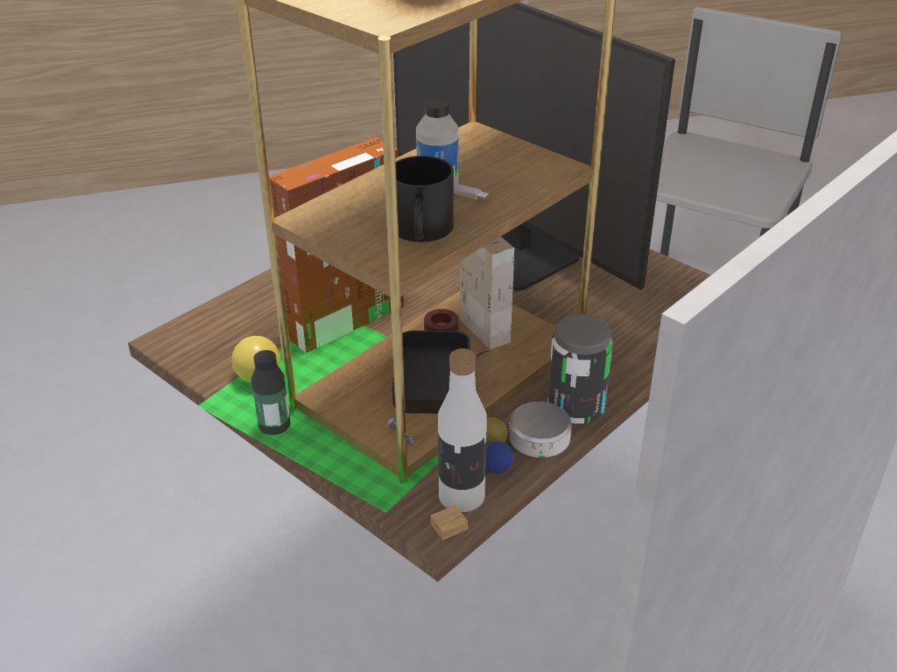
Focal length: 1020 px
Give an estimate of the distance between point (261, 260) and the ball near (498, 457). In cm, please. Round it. 227 cm
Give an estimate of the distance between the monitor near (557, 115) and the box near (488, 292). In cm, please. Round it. 30 cm
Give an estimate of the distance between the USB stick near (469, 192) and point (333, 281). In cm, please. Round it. 31 cm
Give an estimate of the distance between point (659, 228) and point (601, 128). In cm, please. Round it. 232 cm
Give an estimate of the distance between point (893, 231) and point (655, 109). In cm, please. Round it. 41 cm
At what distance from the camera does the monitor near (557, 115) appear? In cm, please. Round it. Looks like 156 cm.
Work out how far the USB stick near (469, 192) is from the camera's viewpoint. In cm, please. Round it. The depth is 132 cm.
